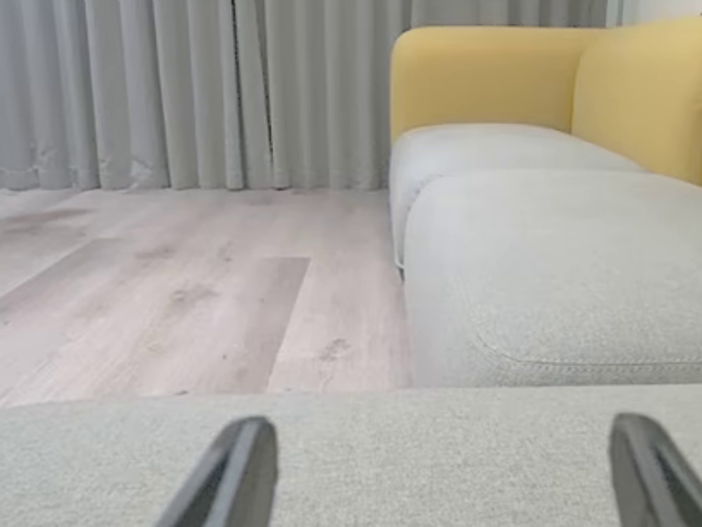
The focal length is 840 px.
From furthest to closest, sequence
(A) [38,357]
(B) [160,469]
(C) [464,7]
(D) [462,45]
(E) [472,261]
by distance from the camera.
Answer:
1. (C) [464,7]
2. (D) [462,45]
3. (A) [38,357]
4. (E) [472,261]
5. (B) [160,469]

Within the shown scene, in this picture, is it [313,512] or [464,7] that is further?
[464,7]

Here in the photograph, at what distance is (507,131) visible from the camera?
2.588 m

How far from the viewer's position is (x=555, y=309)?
2.510ft

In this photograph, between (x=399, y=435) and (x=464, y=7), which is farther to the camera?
(x=464, y=7)

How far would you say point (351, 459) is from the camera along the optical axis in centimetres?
41.6

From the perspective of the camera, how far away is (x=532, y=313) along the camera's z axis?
0.769 meters

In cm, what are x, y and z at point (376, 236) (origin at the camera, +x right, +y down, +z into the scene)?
(9.1, -8.7, 284.5)

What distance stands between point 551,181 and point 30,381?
1032 millimetres

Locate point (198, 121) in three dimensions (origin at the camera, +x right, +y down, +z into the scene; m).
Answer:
(-0.657, -0.612, 3.891)

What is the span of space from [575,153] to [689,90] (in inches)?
11.28

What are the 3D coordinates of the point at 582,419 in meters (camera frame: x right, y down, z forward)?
(0.130, 0.087, 0.454)

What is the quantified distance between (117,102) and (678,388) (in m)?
3.684

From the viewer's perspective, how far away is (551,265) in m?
0.891

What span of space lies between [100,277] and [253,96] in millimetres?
1683

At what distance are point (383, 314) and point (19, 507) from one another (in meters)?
1.617

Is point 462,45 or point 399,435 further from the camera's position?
point 462,45

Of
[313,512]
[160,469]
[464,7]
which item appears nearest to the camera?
[313,512]

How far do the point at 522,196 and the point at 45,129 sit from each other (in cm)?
310.6

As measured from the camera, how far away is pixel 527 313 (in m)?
0.772

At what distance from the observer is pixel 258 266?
248.3 centimetres

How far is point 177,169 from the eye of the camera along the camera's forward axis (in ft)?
12.935

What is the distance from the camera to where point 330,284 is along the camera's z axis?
228.3cm
